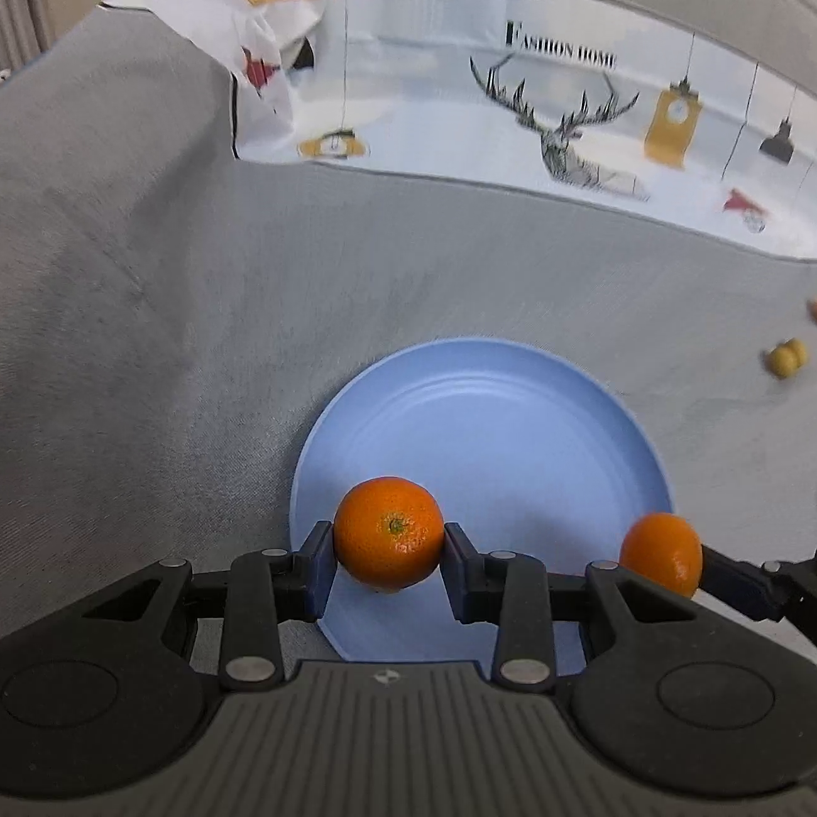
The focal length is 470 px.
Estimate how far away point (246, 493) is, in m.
0.222
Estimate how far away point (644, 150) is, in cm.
42.1
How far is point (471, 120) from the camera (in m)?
0.410
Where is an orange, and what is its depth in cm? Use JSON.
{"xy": [388, 523], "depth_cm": 12.9}
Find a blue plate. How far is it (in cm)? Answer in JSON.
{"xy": [528, 455], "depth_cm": 24.1}
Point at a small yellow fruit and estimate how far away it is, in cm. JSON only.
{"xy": [782, 361], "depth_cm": 29.1}
